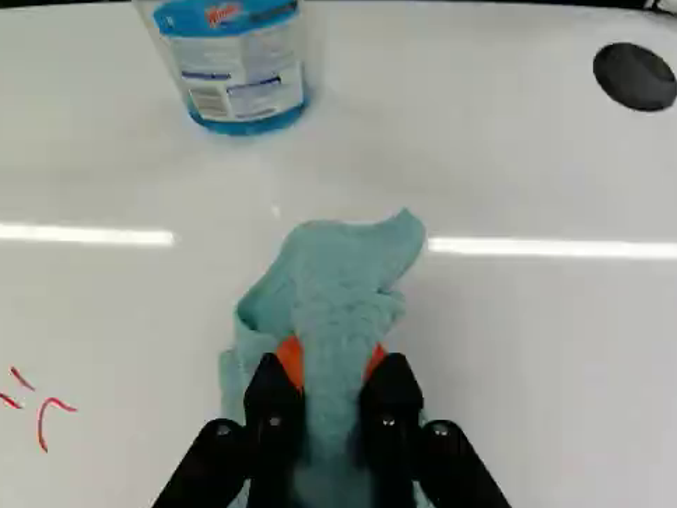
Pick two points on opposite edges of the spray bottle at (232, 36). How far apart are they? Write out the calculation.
Physical span ~ 10.5 cm
Edges: (153, 36), (305, 36)
Span in the image = 305 - 153 = 152 px
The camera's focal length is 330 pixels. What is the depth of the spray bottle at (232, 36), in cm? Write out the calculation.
Distance from the camera = focal length * physical span / span in the image = 330 * 10.5 / 152 = 22.8 cm
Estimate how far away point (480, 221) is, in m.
0.291
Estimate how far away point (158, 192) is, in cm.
29.5
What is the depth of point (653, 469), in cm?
24.0
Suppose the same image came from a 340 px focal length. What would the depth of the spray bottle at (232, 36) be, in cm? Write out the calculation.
Distance from the camera = focal length * physical span / span in the image = 340 * 10.5 / 152 = 23.5 cm
